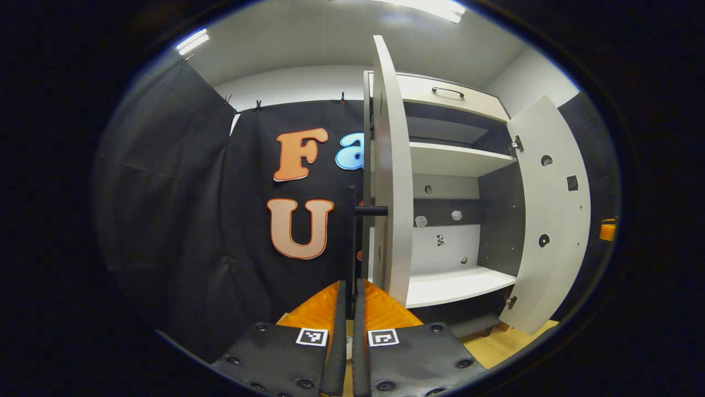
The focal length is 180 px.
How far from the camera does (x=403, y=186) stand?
12.9cm

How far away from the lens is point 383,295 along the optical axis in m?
0.11

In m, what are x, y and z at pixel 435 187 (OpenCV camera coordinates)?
(0.304, -0.048, 0.586)

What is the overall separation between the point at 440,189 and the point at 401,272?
0.56 metres

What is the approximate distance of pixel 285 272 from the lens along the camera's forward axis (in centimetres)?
73.6

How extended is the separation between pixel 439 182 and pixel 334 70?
1.53 m

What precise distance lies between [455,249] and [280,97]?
58.93 inches

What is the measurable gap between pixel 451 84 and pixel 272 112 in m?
0.88

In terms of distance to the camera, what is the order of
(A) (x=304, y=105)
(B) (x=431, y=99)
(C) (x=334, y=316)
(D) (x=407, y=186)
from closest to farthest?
(C) (x=334, y=316)
(D) (x=407, y=186)
(B) (x=431, y=99)
(A) (x=304, y=105)

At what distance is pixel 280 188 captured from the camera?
77.2cm

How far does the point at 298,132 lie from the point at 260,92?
83.9 cm

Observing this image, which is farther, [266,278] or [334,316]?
[266,278]

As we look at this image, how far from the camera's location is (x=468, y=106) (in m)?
0.37

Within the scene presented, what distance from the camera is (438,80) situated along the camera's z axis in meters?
0.39

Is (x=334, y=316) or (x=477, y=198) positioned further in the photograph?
(x=477, y=198)

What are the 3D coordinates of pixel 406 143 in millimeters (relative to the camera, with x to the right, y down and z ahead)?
(45, -52, 134)

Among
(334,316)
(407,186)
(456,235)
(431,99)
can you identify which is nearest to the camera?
(334,316)

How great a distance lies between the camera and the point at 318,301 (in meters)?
0.10

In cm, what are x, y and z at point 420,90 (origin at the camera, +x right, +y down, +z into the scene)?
(19.7, -35.5, 38.3)

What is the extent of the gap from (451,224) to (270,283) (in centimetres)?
89.3

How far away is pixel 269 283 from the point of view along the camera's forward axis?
73.7cm

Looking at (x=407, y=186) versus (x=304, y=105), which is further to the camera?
(x=304, y=105)

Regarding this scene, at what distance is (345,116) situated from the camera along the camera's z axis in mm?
792
